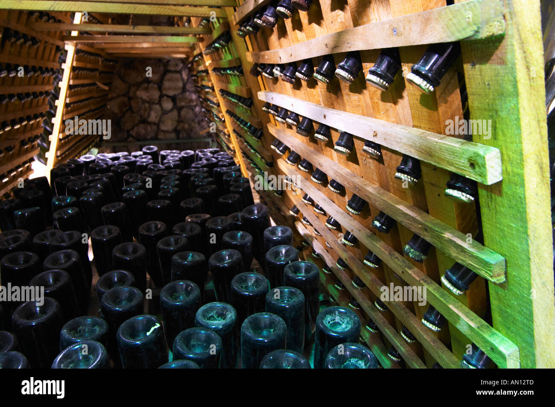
[request] Estimate depth: the vertical wooden post at x=61, y=103.
A. 4.24 meters
B. 8.84 meters
[reply] A
[request] Does the surface at x=444, y=123 appear deeper in the image than the surface at x=119, y=294?
A. No
B. Yes
[reply] A
[request] i need the depth for the surface at x=442, y=54
A. 0.52 meters
B. 0.95 meters
C. 1.73 meters
[reply] C
[request] In this picture, how far from the camera is the surface at x=206, y=320?
A. 3.56 meters
B. 11.28 meters
C. 2.00 meters
D. 6.34 meters
[reply] C
[request] Between the vertical wooden post at x=61, y=103 and the surface at x=206, y=320, what's the distance?
A. 2.98 meters
B. 1.91 meters
C. 0.78 meters
D. 1.22 meters
[reply] A
